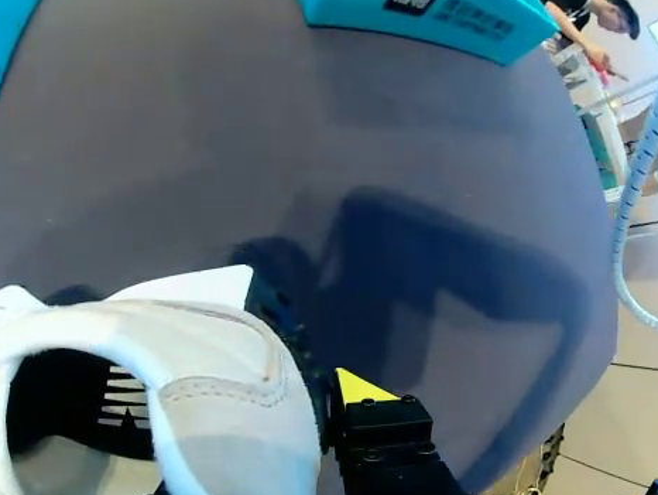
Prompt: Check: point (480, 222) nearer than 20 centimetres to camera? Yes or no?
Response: No

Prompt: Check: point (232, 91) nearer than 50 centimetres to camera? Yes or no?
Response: Yes

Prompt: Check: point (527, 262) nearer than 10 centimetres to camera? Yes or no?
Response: No

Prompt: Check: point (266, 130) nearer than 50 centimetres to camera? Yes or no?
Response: Yes

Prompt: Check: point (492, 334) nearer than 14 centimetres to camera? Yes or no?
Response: No

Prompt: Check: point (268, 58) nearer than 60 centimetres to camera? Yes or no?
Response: Yes

